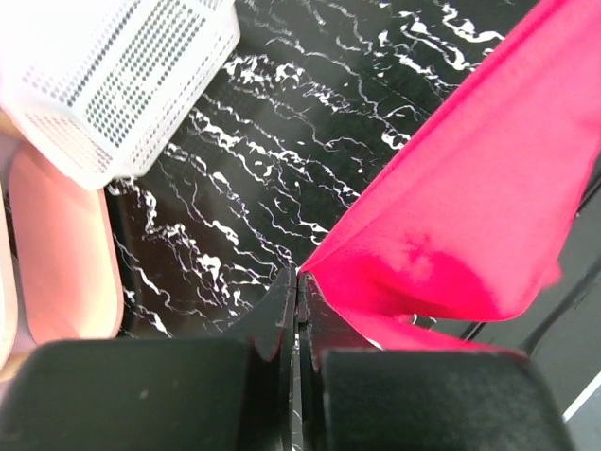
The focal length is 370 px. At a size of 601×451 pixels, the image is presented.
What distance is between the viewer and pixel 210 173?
0.563 m

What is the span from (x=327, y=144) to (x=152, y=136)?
0.250 meters

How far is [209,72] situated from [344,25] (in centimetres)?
21.0

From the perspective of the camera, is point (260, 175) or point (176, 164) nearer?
point (260, 175)

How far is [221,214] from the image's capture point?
55.1 cm

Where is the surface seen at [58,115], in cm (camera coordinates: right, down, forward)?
(-40.5, -18.4, 61.4)

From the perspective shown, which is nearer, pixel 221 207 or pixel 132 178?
pixel 221 207

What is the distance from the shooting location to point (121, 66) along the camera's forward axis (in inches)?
24.60

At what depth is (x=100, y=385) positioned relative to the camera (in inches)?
1.22

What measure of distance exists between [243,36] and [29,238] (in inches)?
18.95

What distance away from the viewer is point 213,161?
56.4 centimetres

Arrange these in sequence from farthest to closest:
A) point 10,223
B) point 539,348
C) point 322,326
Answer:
1. point 10,223
2. point 539,348
3. point 322,326

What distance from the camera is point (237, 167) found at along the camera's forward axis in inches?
21.75

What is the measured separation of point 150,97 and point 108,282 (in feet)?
0.997

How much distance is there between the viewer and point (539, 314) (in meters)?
0.425

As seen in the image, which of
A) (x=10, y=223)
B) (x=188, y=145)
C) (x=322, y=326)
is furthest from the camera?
(x=10, y=223)

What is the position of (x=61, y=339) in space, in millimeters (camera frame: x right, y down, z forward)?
(-373, 178, 568)

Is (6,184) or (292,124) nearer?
(292,124)

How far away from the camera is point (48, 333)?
1.889 ft

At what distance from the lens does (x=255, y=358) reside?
1.61 inches

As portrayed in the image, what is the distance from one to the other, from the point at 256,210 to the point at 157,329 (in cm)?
23.8

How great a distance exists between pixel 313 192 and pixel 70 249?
400 mm

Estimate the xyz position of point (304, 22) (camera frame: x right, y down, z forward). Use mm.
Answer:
(6, -302, 548)
